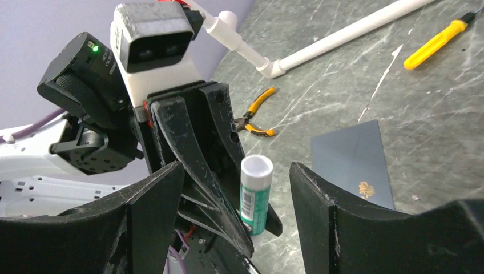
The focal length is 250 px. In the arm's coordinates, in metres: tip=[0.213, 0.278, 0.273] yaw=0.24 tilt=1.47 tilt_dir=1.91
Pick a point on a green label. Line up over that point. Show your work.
Green label: pixel (254, 198)
Where the gripper would land: (381, 232)
Offset right in the picture ≈ -0.001 m
Offset up in the picture ≈ -0.015 m (measured in the arm's xy plane; from this camera angle, the point appears above the landing spot)
Picture right, in the arm's axes = (cos(yaw), sin(yaw)) = (cos(0.24), sin(0.24)) = (0.971, 0.238)
Picture up, in the arm's axes = (-sin(yaw), cos(yaw)) = (-0.238, 0.971)
Move = offset right × picture right + offset up × picture up = -0.001 × (0.971, 0.238) + (-0.015) × (-0.238, 0.971) = (0.003, -0.015) m
Target = tip + move = (0.213, 0.278) + (0.003, -0.015) = (0.216, 0.263) m
Distance to move = √(0.003² + (-0.015)²) = 0.015 m
Already lined up (within 0.02 m)? 0.015 < 0.02, so yes
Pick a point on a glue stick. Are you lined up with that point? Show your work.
Glue stick: pixel (256, 165)
Where the gripper would land: (381, 232)
Offset right in the picture ≈ 0.013 m (measured in the arm's xy plane; from this camera angle, the point appears left of the landing spot)
Offset up in the picture ≈ -0.002 m
Picture right, in the arm's axes = (cos(yaw), sin(yaw)) = (cos(0.24), sin(0.24)) = (0.971, 0.238)
Picture up, in the arm's axes = (-sin(yaw), cos(yaw)) = (-0.238, 0.971)
Move = offset right × picture right + offset up × picture up = 0.013 × (0.971, 0.238) + (-0.002) × (-0.238, 0.971) = (0.013, 0.001) m
Target = tip + move = (0.213, 0.278) + (0.013, 0.001) = (0.226, 0.279) m
Distance to move = √(0.013² + 0.001²) = 0.013 m
Lined up (within 0.02 m)? 0.013 < 0.02, so yes
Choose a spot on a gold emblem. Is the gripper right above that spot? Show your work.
Gold emblem: pixel (367, 189)
Where the gripper would land: (381, 232)
Offset right in the picture ≈ -0.003 m
Offset up in the picture ≈ 0.055 m
Picture right, in the arm's axes = (cos(yaw), sin(yaw)) = (cos(0.24), sin(0.24)) = (0.971, 0.238)
Picture up, in the arm's axes = (-sin(yaw), cos(yaw)) = (-0.238, 0.971)
Move = offset right × picture right + offset up × picture up = -0.003 × (0.971, 0.238) + 0.055 × (-0.238, 0.971) = (-0.016, 0.053) m
Target = tip + move = (0.213, 0.278) + (-0.016, 0.053) = (0.197, 0.331) m
Distance to move = √((-0.016)² + 0.053²) = 0.055 m
Lined up (within 0.02 m)? 0.055 ≥ 0.02, so no
